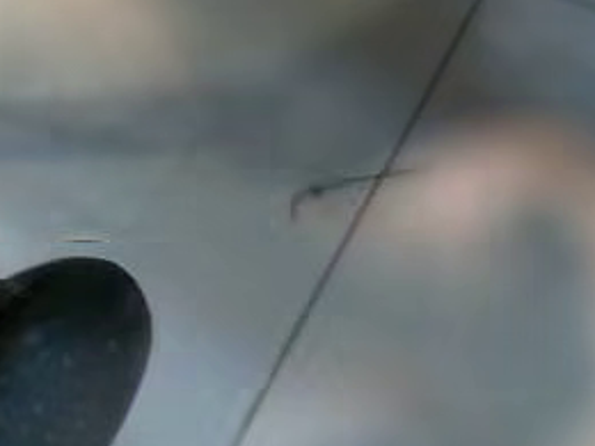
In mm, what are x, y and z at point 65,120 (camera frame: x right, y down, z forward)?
(-200, -90, 813)

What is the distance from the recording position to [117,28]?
2.730 feet

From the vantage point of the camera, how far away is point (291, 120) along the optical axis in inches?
31.22

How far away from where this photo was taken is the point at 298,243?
2.442ft

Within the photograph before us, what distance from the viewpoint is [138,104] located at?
814mm

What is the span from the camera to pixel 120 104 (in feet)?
2.672

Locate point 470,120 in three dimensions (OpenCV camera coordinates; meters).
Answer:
(0.148, -0.088, 0.777)

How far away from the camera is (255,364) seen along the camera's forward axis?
694 millimetres

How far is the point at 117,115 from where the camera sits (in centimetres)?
81.2

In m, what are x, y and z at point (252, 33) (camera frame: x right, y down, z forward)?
(-0.038, -0.169, 0.820)

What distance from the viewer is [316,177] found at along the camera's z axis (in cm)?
76.9

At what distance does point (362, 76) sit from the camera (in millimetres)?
796

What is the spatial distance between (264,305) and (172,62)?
0.803 feet
